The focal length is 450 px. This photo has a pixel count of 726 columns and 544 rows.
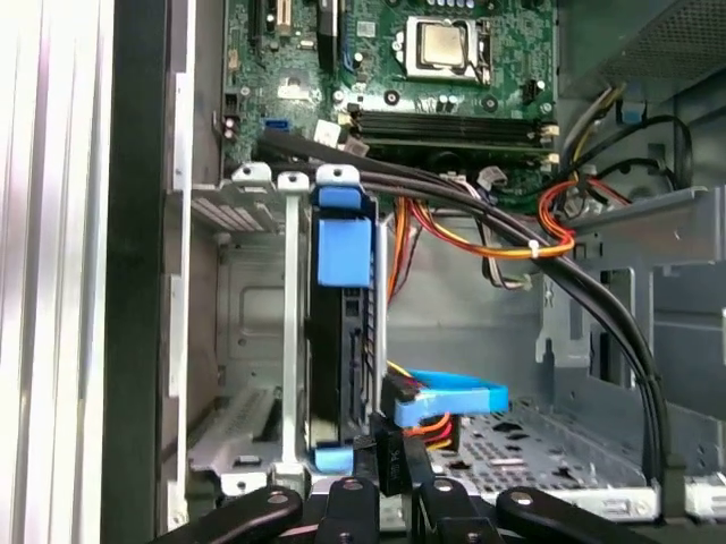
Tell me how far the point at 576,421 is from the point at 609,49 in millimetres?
248

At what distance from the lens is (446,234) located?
0.851 ft

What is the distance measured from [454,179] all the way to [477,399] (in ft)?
0.583

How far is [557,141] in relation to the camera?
34.6cm

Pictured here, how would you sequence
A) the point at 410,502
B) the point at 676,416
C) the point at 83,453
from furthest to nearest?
the point at 83,453 > the point at 676,416 > the point at 410,502

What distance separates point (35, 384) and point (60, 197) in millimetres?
135

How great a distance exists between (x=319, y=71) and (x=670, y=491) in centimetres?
31.6

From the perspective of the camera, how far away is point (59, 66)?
1.066 ft

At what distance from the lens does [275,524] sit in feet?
0.312

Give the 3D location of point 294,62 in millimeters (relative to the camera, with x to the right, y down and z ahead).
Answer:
(-50, -155, 321)

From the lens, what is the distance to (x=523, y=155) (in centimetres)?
31.0

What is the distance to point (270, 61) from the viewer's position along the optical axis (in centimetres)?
31.9

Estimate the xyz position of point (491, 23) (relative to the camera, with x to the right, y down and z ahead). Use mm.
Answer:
(97, -192, 335)

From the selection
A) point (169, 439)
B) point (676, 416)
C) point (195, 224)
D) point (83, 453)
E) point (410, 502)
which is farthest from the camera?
point (83, 453)

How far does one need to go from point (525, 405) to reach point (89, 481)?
0.325 metres

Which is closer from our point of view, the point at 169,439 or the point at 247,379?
the point at 169,439

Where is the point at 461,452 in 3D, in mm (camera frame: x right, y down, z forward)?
(54, 97, 248)

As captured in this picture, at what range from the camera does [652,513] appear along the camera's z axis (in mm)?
178

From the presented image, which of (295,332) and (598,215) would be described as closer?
(295,332)

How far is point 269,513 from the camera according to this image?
0.096 m

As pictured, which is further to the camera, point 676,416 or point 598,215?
point 598,215

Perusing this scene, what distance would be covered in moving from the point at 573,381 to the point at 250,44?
0.329m

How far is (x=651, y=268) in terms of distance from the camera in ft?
0.774
